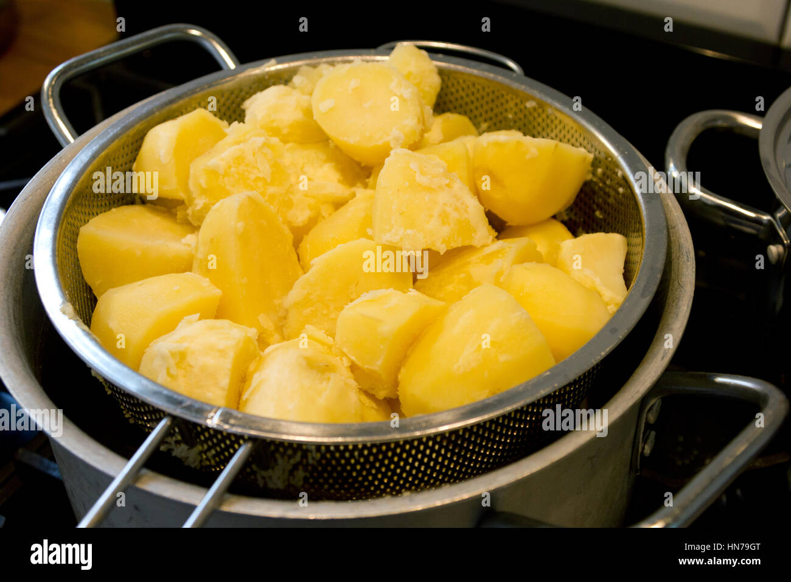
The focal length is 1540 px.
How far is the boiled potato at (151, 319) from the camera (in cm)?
57.5
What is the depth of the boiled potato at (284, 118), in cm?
64.2
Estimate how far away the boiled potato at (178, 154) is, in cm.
62.4
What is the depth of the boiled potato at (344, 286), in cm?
58.8
